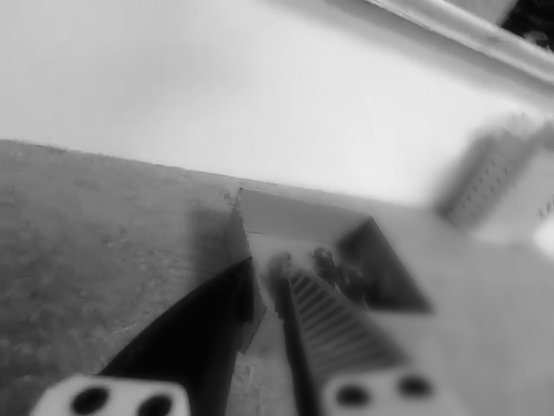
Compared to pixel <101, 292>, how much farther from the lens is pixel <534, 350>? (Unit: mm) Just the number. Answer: 124
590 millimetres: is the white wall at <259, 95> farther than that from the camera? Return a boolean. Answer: false
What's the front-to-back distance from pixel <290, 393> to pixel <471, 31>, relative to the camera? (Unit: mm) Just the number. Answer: 174
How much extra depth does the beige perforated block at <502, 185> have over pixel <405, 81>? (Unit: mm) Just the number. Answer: 80
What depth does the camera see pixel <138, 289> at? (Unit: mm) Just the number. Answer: 303
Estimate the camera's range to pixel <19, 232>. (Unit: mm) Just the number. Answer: 309
